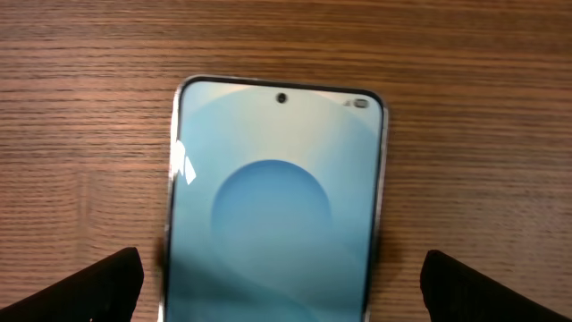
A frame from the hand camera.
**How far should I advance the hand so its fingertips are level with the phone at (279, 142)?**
Roughly 24 mm

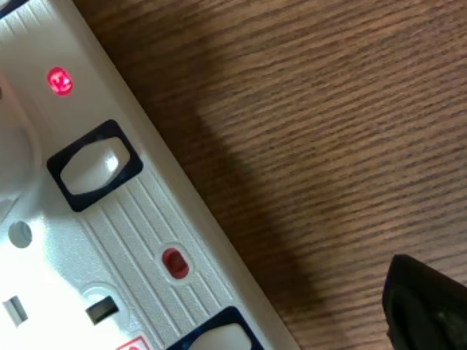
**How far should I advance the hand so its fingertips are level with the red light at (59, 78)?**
Roughly 32 mm

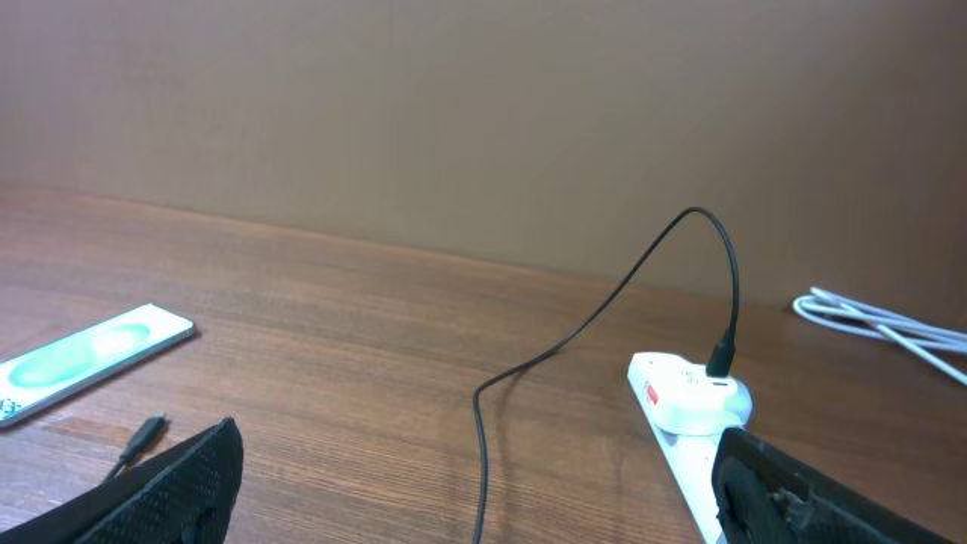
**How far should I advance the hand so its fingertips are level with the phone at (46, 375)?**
Roughly 213 mm

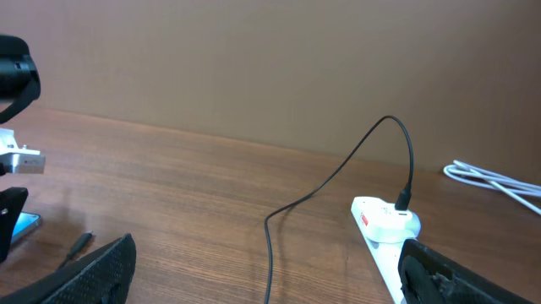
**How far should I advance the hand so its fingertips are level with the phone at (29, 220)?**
Roughly 191 mm

